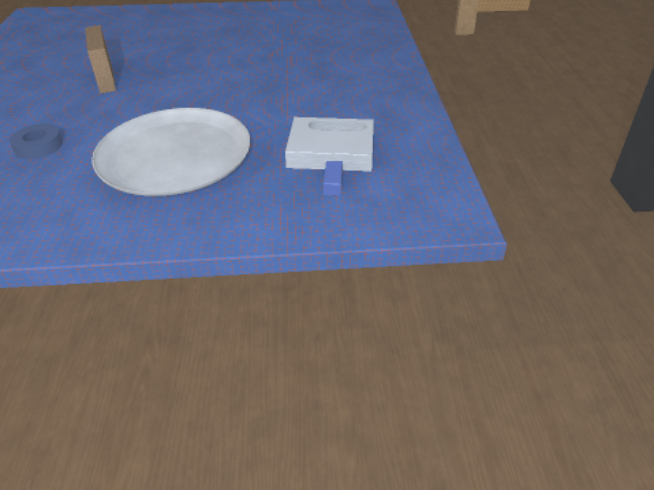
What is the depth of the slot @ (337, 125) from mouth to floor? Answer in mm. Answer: ~17 millimeters
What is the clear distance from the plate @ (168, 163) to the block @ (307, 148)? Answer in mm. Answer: ~55 millimeters
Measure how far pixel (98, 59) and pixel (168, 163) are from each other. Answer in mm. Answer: ~269 millimeters
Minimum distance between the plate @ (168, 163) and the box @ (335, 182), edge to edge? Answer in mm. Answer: ~113 millimeters
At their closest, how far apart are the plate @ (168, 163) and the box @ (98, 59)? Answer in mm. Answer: ~136 millimeters
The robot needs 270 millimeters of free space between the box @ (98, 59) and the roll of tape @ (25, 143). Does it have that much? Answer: no
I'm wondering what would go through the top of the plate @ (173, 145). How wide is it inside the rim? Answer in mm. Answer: ~214 millimeters
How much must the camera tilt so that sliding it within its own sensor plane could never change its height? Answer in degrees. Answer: ~46 degrees
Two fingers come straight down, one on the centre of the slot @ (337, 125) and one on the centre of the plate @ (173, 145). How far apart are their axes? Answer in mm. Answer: ~236 millimeters
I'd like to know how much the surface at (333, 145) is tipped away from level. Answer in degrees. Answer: ~0 degrees
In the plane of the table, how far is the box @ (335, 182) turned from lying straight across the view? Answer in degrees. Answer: ~86 degrees
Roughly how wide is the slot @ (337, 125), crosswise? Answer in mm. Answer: ~28 millimeters
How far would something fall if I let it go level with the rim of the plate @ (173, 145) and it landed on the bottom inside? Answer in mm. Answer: ~14 millimeters
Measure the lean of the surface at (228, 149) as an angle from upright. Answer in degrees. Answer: ~90 degrees
